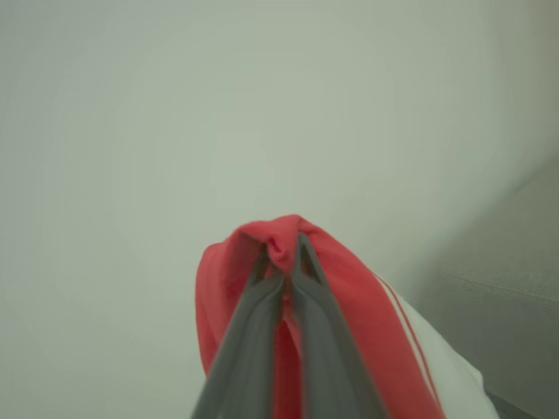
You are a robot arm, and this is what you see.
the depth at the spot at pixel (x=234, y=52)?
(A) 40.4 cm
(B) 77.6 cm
A
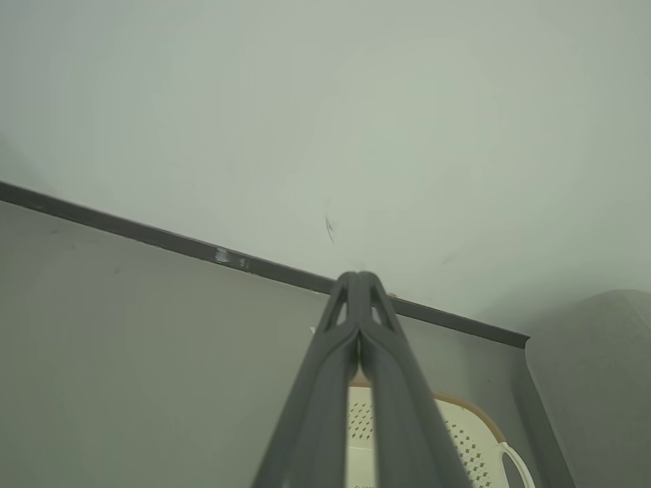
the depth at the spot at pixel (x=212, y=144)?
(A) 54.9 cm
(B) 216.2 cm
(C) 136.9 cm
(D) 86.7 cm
A
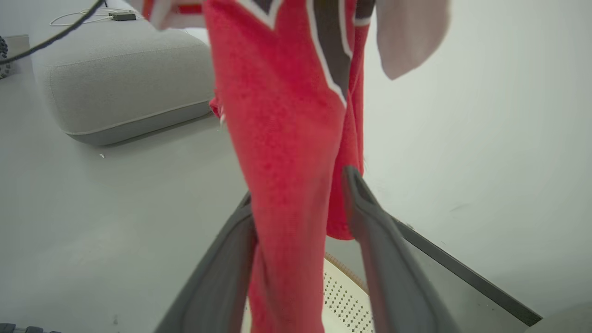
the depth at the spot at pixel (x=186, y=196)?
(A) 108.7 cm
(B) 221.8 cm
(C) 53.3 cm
C
